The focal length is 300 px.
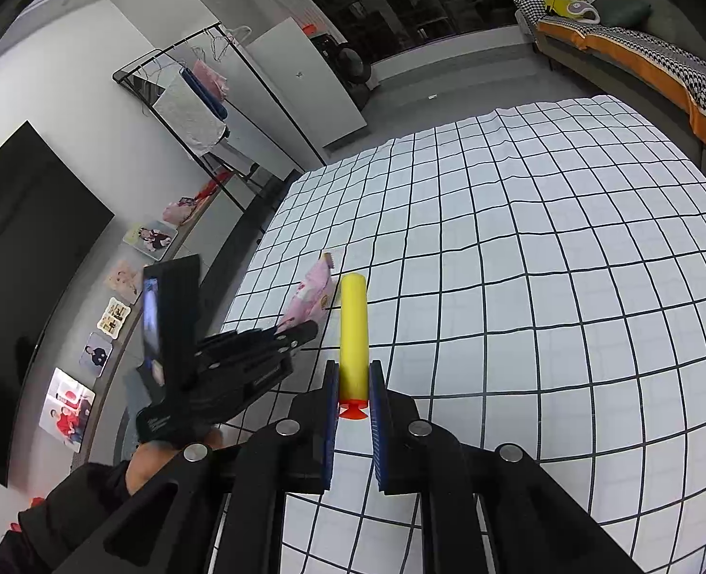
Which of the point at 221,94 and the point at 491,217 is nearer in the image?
the point at 491,217

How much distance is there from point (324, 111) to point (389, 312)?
1.797m

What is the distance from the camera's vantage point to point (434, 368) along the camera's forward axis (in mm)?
209

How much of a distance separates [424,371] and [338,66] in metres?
2.958

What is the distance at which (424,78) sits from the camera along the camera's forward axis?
89.44 inches

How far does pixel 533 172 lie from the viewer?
0.272m

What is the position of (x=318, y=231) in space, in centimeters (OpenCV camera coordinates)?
(-4.9, -8.1, 41.9)

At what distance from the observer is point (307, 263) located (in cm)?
37.9

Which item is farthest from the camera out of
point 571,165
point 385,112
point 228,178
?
point 385,112

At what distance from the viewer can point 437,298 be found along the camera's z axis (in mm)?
246

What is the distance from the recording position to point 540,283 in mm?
200

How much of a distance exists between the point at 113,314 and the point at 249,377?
129.4 centimetres

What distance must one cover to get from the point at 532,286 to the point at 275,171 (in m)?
1.824

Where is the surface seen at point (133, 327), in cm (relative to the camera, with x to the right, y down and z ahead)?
(-87.4, 14.8, 92.2)

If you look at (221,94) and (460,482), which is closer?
(460,482)

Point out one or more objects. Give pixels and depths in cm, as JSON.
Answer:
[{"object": "yellow foam dart", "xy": [352, 332], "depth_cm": 13.0}, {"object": "clothes rack", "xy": [166, 124], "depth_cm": 95.5}, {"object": "cloth", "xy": [541, 288], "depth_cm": 19.8}]

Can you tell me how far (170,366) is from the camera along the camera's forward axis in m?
0.143

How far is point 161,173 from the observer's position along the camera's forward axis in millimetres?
1309
